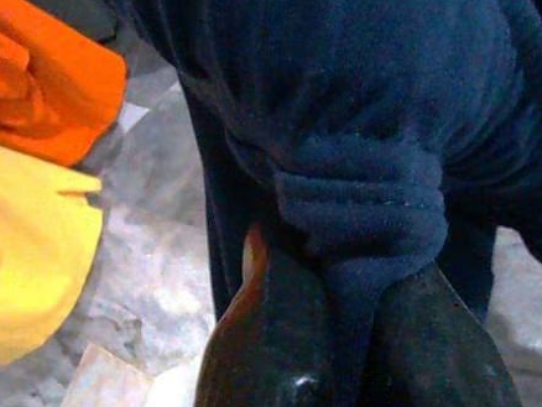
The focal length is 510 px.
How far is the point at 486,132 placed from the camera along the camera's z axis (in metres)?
0.083

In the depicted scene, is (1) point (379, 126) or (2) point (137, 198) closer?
(1) point (379, 126)

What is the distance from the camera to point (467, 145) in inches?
3.25

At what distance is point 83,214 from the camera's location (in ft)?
3.151

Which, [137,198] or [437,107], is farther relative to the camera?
[137,198]

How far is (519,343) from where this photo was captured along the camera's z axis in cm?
69.8

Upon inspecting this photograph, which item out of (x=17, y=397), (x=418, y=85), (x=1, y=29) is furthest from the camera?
(x=17, y=397)

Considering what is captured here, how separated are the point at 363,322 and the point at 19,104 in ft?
3.391

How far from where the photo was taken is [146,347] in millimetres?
978

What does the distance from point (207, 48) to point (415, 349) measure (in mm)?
50

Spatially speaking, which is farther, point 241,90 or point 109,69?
point 109,69

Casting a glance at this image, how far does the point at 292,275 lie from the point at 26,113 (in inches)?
41.15

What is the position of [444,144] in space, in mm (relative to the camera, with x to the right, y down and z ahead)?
(27, -9, 75)

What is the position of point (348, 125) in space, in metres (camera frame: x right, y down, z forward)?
(0.011, -0.011, 0.068)

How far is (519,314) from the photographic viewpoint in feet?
2.331

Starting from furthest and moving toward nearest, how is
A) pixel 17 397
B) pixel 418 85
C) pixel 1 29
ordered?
pixel 17 397 > pixel 1 29 > pixel 418 85

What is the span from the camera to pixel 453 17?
2.63 inches

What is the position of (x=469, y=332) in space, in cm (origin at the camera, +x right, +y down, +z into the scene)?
(2.5, 1.6, 6.1)

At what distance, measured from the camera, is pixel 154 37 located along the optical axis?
0.278 ft

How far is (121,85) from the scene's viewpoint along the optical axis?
1109 mm

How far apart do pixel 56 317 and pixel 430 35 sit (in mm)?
1002

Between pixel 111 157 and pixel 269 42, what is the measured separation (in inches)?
47.46
